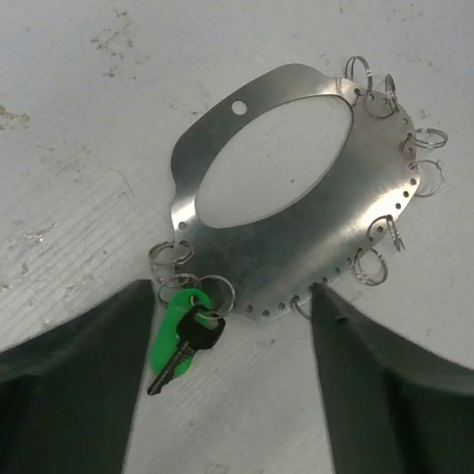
### Determine the left-right offset of the green key located at 163,348 from the fingertips. Give it in cm. Answer in a sentence.
With respect to the gripper tips, the lateral displacement of the green key located at 163,348 is 3.6 centimetres left.

### What is the remaining forward travel for the fingers to reach the green key located at 163,348? Give it in cm. Answer in a sentence.
Moving straight along its axis, the tool tip reaches the level of the green key located at 163,348 after 1.4 centimetres.

